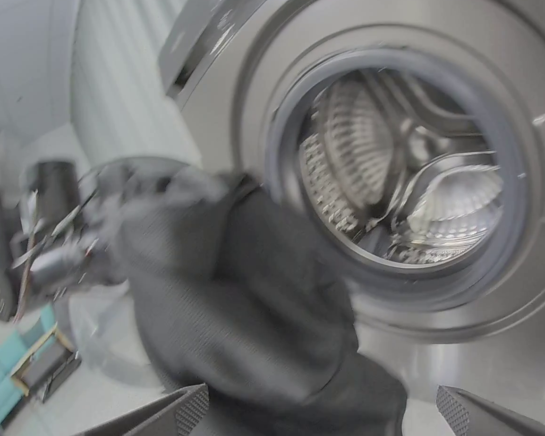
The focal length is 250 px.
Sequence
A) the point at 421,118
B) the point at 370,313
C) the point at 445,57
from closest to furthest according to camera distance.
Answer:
the point at 445,57, the point at 370,313, the point at 421,118

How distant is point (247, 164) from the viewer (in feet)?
1.315

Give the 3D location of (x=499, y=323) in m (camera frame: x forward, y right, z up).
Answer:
(0.196, 0.267, -0.116)

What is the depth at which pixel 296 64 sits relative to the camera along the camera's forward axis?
26.3cm

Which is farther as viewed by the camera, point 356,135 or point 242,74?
point 356,135

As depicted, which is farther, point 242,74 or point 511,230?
point 242,74

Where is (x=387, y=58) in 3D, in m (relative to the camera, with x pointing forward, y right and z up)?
(0.189, 0.095, 0.147)

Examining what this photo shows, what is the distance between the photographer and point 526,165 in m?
0.139

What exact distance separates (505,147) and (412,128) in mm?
332

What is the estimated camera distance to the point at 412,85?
0.410 meters

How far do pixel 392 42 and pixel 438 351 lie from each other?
39.6cm

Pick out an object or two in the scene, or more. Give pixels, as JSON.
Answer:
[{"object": "hanging garment", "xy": [261, 329]}]

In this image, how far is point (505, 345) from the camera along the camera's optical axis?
0.637ft

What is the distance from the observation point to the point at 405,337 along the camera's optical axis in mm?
317

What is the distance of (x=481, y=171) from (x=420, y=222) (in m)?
0.186

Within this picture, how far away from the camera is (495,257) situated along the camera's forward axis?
0.604ft

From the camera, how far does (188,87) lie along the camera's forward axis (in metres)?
0.395

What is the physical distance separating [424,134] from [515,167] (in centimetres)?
32.7
